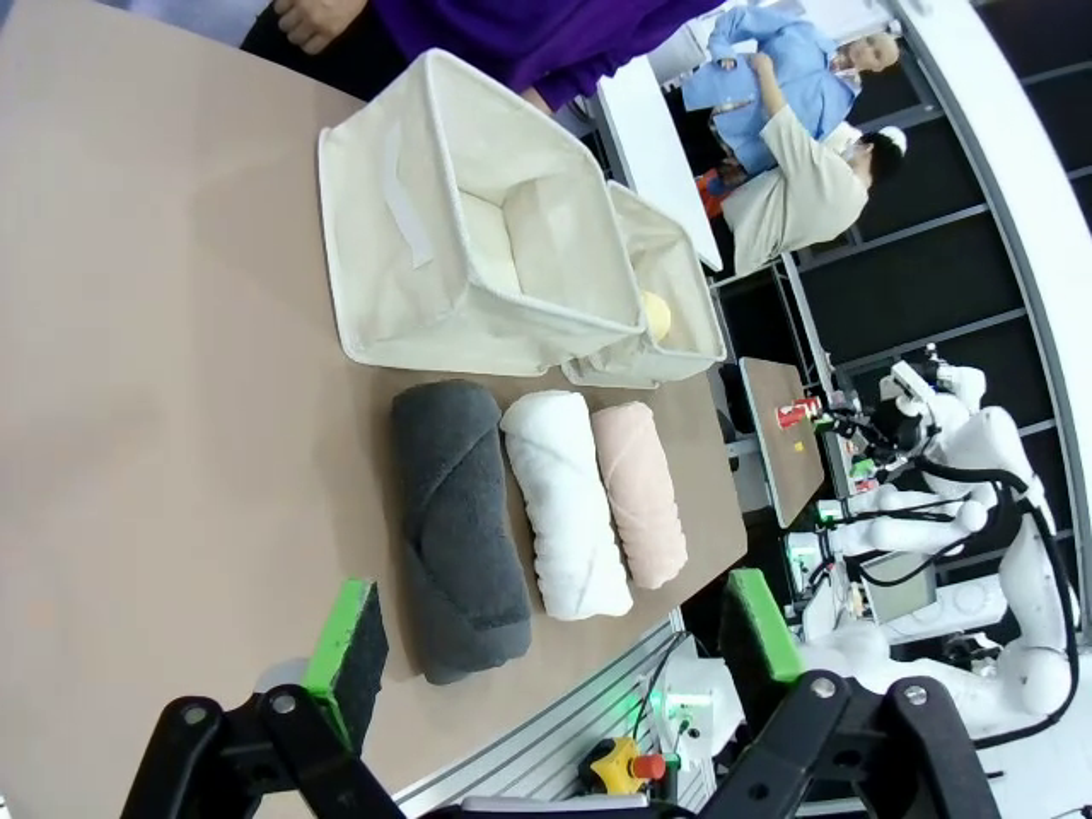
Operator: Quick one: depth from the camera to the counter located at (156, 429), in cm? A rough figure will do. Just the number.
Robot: 31
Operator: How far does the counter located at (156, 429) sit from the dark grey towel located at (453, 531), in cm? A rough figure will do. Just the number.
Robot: 21
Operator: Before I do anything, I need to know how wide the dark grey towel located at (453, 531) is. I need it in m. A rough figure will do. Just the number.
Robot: 0.08
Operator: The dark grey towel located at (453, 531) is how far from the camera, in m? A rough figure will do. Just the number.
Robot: 0.42
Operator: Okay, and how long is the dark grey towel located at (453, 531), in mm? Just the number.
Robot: 206
